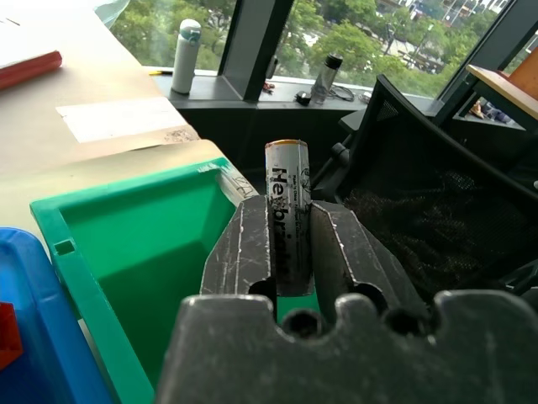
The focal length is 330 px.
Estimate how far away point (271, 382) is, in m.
0.046
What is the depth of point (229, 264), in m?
0.066
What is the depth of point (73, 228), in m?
0.186
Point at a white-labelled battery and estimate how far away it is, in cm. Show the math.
Pixel: (286, 169)
Edge pixels: (285, 139), (294, 297)
Size in the image = √((294 − 285)² + (297 − 139)²) = 158 px
Actual size ≈ 4.6 cm
Depth = focal length × actual size ÷ size in the image = 330 × 4.6 ÷ 158 = 9.6 cm
